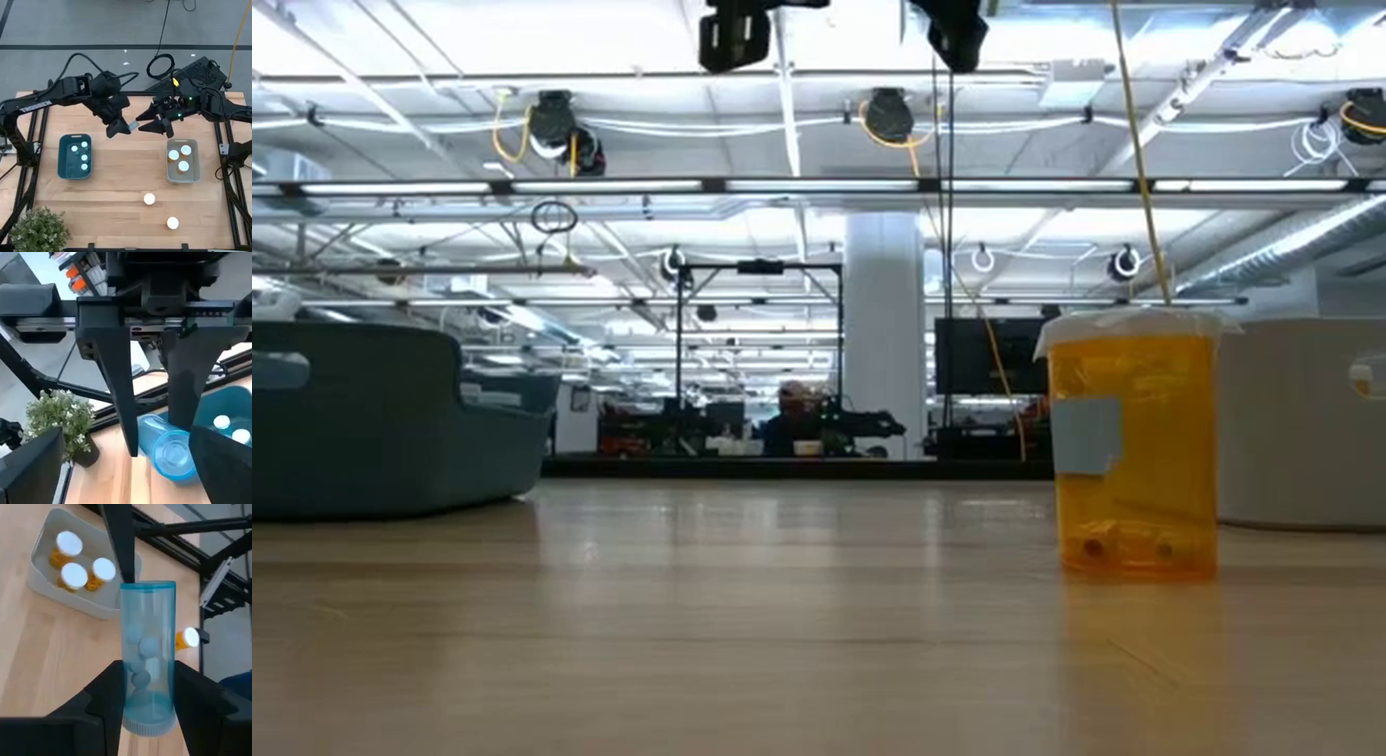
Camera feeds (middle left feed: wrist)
> In gripper coordinates, how is the blue bottle near column 171, row 455 offset from the fingertips? Roughly is fine.
Relative to the gripper's fingertips, the blue bottle near column 171, row 455 is positioned 2 centimetres right, 1 centimetre down and 0 centimetres forward.
